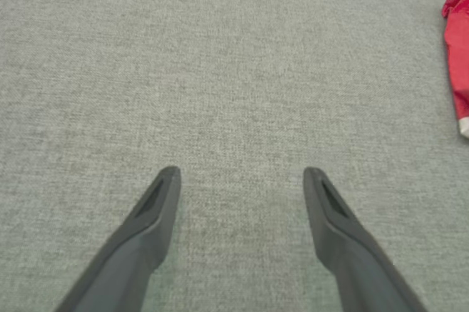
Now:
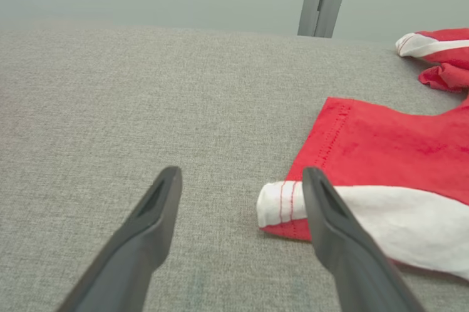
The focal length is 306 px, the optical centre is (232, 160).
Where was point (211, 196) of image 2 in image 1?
[133, 90]
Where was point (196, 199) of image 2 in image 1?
[114, 93]
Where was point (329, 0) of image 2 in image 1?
out of view
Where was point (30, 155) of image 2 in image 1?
out of view
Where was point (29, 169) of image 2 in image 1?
out of view
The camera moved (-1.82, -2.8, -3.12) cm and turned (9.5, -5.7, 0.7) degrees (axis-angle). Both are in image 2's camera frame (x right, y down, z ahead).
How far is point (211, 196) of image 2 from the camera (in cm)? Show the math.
In image 1: (133, 90)
Lens distortion: small
With the camera's turn undone = (133, 90) rotated by (-9.5, 5.7, -0.7) degrees = (167, 144)
Shift in y = 144 − 196 = -52 px
Pixels from centre = 144 − 160 = -16 px
Depth = (focal length × move down − pixels from centre × move ahead) / shift = (306 × (-2.8) − (-16) × (-3.12)) / (-52) = (-856.8 − 49.92) / (-52) = -906.72 / (-52) = 17.4 cm
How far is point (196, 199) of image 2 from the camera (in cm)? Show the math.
In image 1: (114, 93)
Lens distortion: small
With the camera's turn undone = (114, 93) rotated by (-9.5, 5.7, -0.7) degrees = (149, 147)
Shift in y = 147 − 199 = -52 px
Pixels from centre = 147 − 160 = -13 px
Depth = (focal length × move down − pixels from centre × move ahead) / shift = (306 × (-2.8) − (-13) × (-3.12)) / (-52) = (-856.8 − 40.56) / (-52) = -897.36 / (-52) = 17.3 cm
